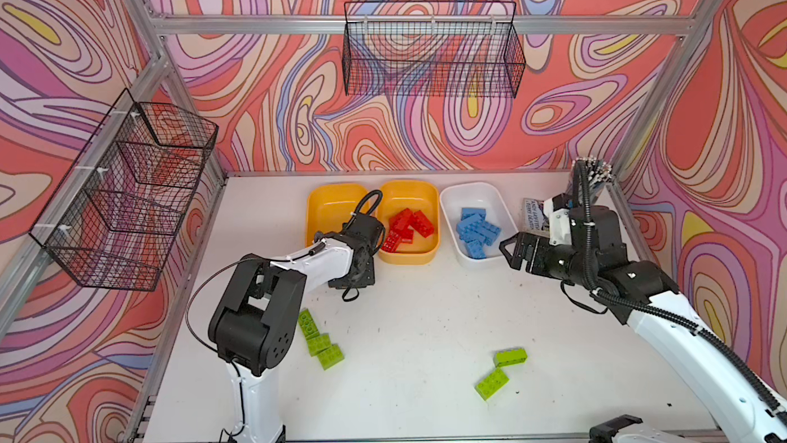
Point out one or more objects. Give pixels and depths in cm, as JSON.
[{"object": "green lego", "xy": [490, 385], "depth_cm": 83.3}, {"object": "green lego", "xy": [332, 356], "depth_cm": 86.8}]
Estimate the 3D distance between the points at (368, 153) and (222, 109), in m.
0.418
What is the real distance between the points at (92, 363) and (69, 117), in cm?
44.0
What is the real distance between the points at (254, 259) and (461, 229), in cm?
60.0
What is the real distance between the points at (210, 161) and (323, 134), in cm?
34.4
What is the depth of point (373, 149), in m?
1.235
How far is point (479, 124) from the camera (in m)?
1.171
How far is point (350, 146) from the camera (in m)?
1.220
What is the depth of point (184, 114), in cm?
85.7
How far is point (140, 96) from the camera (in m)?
0.856
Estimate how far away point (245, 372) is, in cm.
54.3
